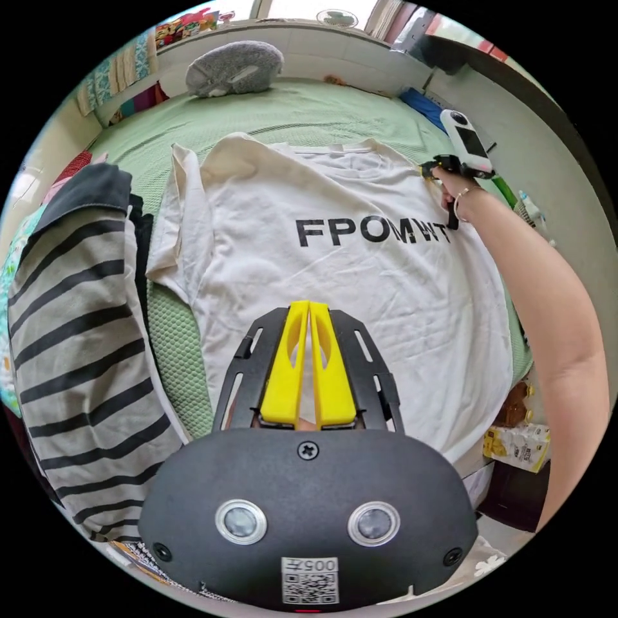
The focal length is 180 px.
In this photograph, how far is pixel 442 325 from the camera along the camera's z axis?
0.253 m

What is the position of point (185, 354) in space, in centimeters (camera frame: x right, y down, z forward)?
(-16.3, 5.4, 19.4)

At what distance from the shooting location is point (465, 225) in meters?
0.307

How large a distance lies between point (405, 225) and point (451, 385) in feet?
0.955

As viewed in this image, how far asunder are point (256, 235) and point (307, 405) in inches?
9.29

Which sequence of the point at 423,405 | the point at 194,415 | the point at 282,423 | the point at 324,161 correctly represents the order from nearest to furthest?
the point at 282,423 → the point at 194,415 → the point at 423,405 → the point at 324,161

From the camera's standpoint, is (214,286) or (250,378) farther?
(214,286)

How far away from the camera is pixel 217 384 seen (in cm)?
19.6

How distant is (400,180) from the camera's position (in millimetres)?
308

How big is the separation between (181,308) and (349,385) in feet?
0.758

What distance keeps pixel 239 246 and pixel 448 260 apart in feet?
1.186

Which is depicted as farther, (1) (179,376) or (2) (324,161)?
(2) (324,161)

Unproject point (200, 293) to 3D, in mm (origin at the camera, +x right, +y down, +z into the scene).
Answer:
(-145, -24, 207)

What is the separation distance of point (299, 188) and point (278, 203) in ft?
0.159

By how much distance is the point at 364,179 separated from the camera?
0.947ft

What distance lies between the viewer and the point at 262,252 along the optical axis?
0.762ft

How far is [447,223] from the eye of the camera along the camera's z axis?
11.68 inches

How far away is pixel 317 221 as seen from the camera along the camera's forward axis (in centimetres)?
25.4

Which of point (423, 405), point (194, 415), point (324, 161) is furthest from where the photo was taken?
point (324, 161)

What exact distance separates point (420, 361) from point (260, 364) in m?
0.251

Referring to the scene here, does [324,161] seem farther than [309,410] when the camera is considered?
Yes

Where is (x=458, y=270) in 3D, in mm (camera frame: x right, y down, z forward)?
(281, -80, 275)

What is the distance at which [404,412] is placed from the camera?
0.220m
